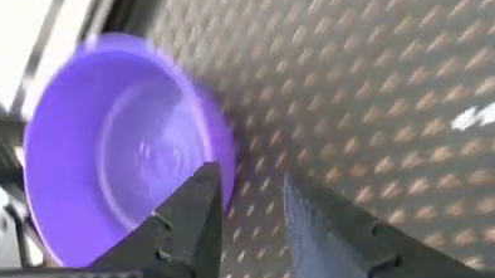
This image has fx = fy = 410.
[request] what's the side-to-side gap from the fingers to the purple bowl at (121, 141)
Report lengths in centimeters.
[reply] left 6.9 centimeters
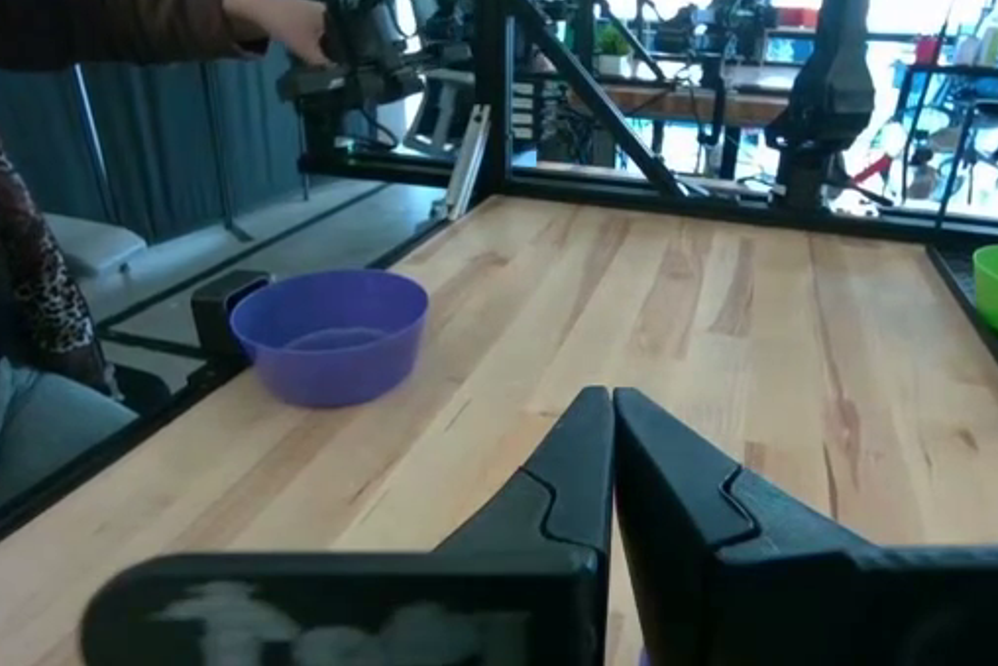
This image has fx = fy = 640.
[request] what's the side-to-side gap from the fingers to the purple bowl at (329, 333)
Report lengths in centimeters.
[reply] left 17.9 centimeters
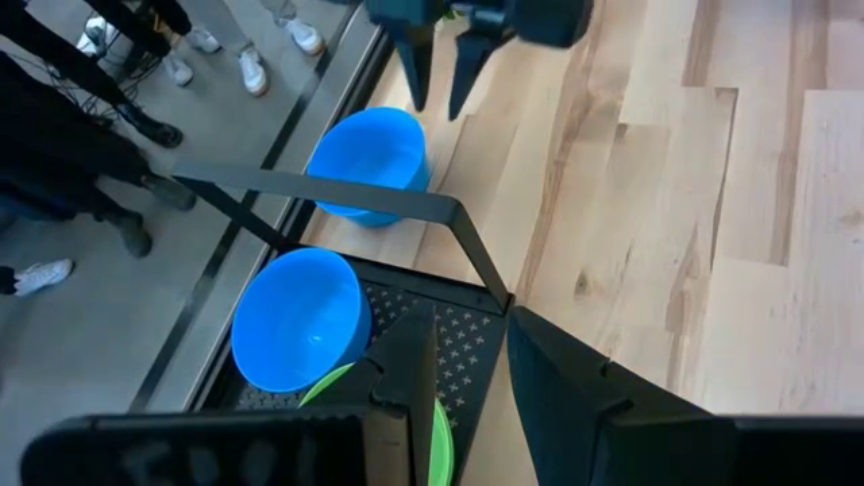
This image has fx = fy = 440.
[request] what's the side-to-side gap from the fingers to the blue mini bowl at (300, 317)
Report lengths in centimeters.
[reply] left 13.4 centimeters
